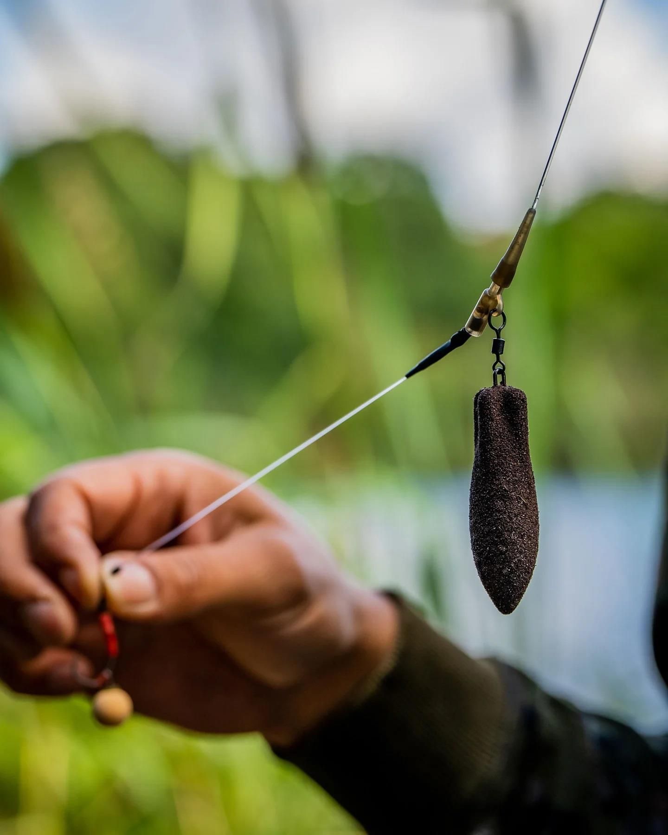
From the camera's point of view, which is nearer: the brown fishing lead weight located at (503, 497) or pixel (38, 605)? The brown fishing lead weight located at (503, 497).
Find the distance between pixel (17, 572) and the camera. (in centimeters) About 47.2 centimeters.
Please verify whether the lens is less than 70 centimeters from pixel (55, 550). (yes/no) Yes.
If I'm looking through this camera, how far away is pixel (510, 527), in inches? About 12.6 inches.
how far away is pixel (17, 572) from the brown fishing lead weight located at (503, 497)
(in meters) About 0.234 meters.
